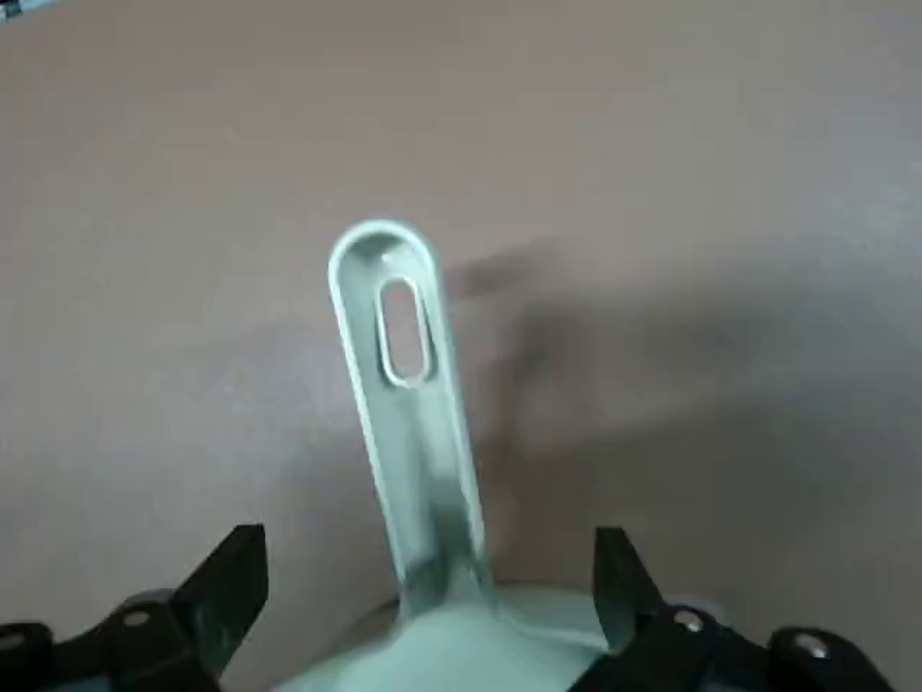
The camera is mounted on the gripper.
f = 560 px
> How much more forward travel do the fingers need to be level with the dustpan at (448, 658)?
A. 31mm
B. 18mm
A.
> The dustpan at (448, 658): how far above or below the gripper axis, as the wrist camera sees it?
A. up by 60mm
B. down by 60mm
B.
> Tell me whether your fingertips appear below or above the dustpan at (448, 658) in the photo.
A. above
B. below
A.
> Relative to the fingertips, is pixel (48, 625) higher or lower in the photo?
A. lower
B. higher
A.
